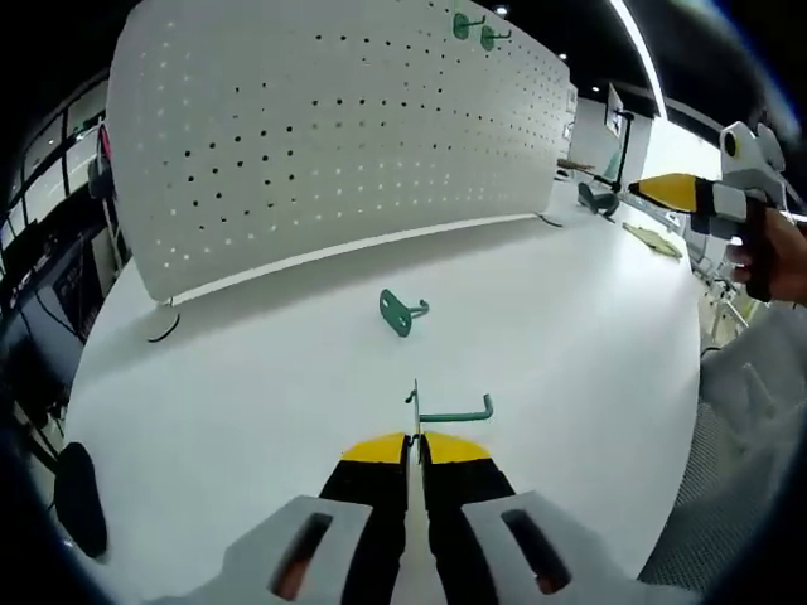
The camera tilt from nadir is 52°.
